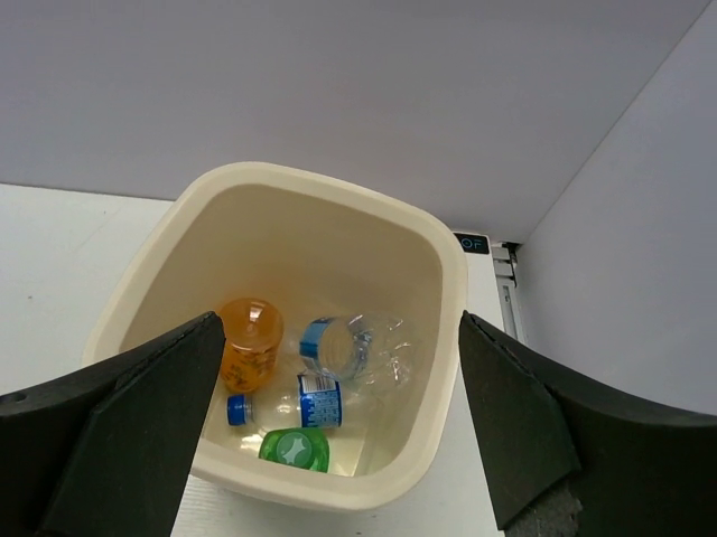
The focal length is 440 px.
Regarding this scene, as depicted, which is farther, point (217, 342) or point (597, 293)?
point (597, 293)

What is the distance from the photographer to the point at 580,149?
1.709 ft

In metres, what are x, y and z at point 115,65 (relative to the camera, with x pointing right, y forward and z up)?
(-0.247, 0.441, 0.214)

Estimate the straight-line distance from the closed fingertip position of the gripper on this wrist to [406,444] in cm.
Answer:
12.1

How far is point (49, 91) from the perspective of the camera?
0.468 m

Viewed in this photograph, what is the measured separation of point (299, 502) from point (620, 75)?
0.486 m

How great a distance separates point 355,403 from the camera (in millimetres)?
481

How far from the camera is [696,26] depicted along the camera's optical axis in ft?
1.281

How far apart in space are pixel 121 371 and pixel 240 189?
24.1 cm

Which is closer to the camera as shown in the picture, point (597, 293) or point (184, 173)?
point (597, 293)

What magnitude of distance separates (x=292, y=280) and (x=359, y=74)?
223mm

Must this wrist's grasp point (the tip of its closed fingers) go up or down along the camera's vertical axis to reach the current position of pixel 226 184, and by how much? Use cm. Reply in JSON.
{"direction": "up", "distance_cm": 8.1}

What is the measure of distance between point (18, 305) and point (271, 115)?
371mm

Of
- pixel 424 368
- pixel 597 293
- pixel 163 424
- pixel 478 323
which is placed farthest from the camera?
pixel 597 293

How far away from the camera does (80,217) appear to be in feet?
1.909

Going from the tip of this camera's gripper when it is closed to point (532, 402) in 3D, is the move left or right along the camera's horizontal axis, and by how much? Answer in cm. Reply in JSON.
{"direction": "right", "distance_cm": 4.2}

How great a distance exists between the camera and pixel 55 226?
570 mm

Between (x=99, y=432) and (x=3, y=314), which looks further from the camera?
(x=3, y=314)

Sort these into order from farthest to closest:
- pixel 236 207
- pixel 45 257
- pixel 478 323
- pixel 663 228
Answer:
pixel 45 257, pixel 663 228, pixel 236 207, pixel 478 323

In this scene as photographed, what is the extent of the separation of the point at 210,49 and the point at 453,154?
11.53 inches

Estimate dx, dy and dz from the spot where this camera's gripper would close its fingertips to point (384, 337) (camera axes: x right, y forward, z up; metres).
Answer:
(0.030, 0.245, -0.039)

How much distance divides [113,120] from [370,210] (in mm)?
365

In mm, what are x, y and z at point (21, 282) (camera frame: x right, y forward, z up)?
(-407, 524, -9)

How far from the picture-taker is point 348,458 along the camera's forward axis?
46.7 centimetres

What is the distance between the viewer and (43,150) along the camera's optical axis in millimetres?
539

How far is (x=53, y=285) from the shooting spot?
0.527 meters

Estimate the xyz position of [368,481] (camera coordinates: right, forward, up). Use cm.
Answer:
(0.5, 22.2, -10.5)
